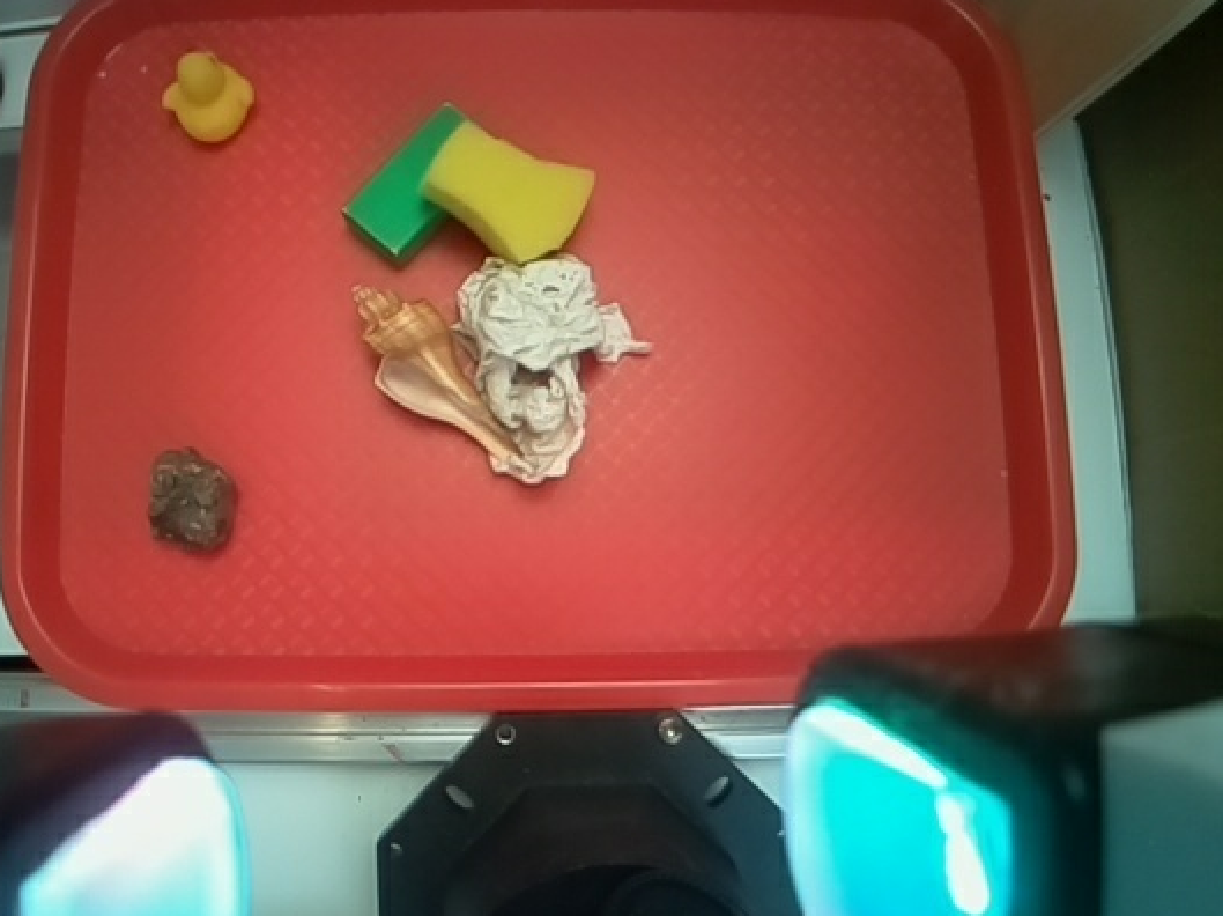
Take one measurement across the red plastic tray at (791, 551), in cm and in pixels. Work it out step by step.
Real size ~ 40.5 cm
Edge pixels: (8, 341), (1055, 318)
Apparent size = sqrt((1055 - 8)**2 + (341 - 318)**2) = 1047 px
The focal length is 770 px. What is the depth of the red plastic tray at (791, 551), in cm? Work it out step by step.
Depth = focal length * real size / apparent size = 770 * 40.5 / 1047 = 29.8 cm
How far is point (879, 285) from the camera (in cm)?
29.9
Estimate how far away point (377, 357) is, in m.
0.295
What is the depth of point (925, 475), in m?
0.292
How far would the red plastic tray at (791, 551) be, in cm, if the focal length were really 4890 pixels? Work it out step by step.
Depth = focal length * real size / apparent size = 4890 * 40.5 / 1047 = 189.2 cm
